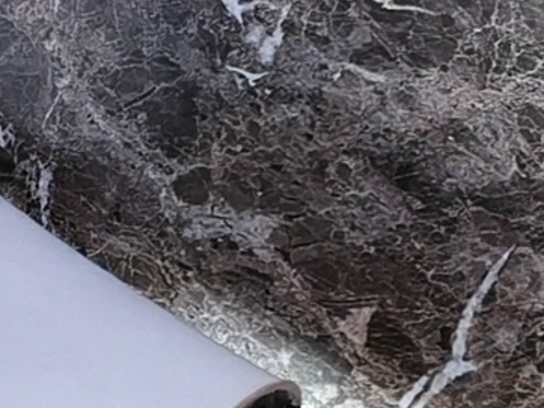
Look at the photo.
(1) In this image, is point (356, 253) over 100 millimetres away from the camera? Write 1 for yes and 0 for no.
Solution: 1
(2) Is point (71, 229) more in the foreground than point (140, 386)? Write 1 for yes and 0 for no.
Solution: 0
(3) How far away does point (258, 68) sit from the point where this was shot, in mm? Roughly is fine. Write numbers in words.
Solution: Two hundred seven millimetres.
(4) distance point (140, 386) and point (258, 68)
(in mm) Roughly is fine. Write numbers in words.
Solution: One hundred sixty-four millimetres.
